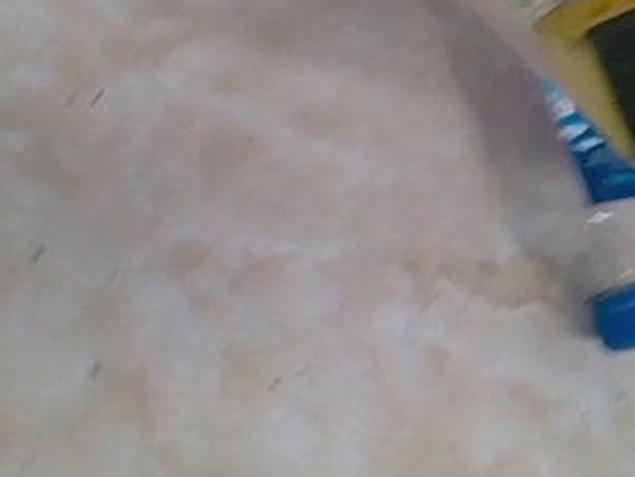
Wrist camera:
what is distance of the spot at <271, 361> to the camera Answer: Around 32.6 cm.
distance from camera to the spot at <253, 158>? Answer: It's roughly 35.4 cm from the lens.
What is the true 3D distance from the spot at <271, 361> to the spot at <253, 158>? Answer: It's about 8.4 cm.
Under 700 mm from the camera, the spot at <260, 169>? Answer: Yes.
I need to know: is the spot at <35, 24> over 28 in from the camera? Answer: No.
